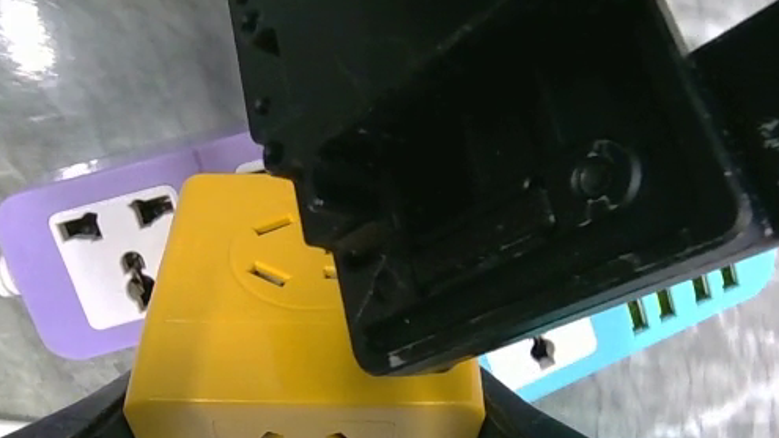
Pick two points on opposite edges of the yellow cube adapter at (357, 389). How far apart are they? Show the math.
True size ≈ 5.9 cm
Edge pixels: (144, 334), (480, 422)
Size in pixels = sqrt((480 - 144)^2 + (422 - 334)^2) = 347 px
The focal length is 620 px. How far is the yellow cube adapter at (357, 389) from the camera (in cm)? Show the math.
Distance = focal length * true size / size in pixels = 620 * 5.9 / 347 = 10.5 cm
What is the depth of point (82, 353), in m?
0.17
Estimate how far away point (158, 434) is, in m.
0.10
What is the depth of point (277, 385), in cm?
10.2
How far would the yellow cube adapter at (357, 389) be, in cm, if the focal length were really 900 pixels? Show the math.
Distance = focal length * true size / size in pixels = 900 * 5.9 / 347 = 15.3 cm
